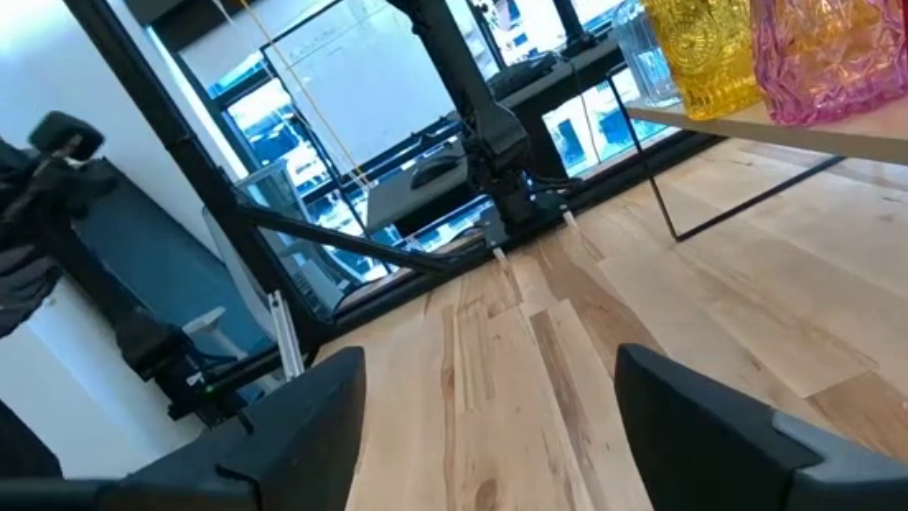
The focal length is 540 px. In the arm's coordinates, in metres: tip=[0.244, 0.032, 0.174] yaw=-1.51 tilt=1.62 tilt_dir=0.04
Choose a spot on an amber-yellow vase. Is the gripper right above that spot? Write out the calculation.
Amber-yellow vase: at (697, 9)
Spot straight below the gripper: below the image
Error right in the image ≈ 0.172 m
Error up in the image ≈ 0.245 m
Image right, in the arm's axes = (cos(yaw), sin(yaw)) = (cos(-1.51), sin(-1.51)) = (0.061, -0.998)
Image up, in the arm's axes = (-sin(yaw), cos(yaw)) = (0.998, 0.061)
Move = error right · image right + error up · image up = 0.172 · (0.061, -0.998) + 0.245 · (0.998, 0.061) = (0.255, -0.157) m
Goal = tip + move = (0.244, 0.032) + (0.255, -0.157) = (0.499, -0.125) m
Distance to move = √(0.255² + (-0.157)²) = 0.299 m
Lined up (within 0.02 m)? 0.299 ≥ 0.02, so no
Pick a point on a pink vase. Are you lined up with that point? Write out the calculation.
Pink vase: at (829, 20)
Spot straight below the gripper: below the image
Error right in the image ≈ 0.173 m
Error up in the image ≈ 0.146 m
Image right, in the arm's axes = (cos(yaw), sin(yaw)) = (cos(-1.51), sin(-1.51)) = (0.061, -0.998)
Image up, in the arm's axes = (-sin(yaw), cos(yaw)) = (0.998, 0.061)
Move = error right · image right + error up · image up = 0.173 · (0.061, -0.998) + 0.146 · (0.998, 0.061) = (0.156, -0.164) m
Goal = tip + move = (0.244, 0.032) + (0.156, -0.164) = (0.400, -0.132) m
Distance to move = √(0.156² + (-0.164)²) = 0.226 m
Lined up (within 0.02 m)? 0.226 ≥ 0.02, so no
